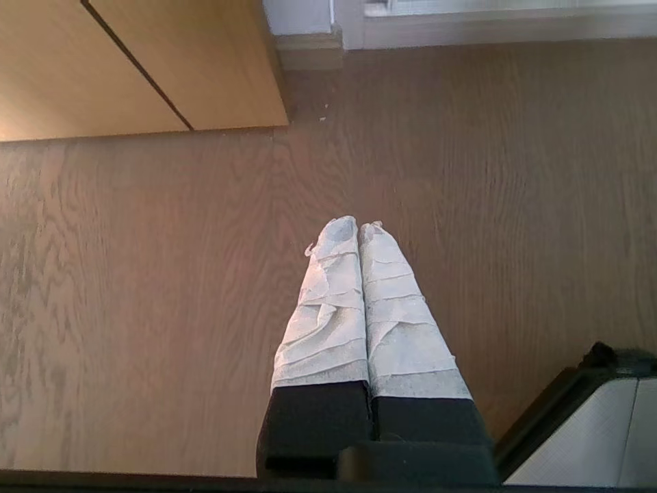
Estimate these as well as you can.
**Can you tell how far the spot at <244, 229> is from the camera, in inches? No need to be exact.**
about 28 inches

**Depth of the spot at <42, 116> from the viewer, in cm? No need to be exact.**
about 64 centimeters

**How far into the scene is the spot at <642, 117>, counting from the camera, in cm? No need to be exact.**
about 71 centimeters

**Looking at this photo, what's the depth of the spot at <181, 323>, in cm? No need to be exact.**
about 68 centimeters

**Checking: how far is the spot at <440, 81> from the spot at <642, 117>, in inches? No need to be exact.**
about 12 inches

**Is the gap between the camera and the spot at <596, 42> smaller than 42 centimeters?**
no

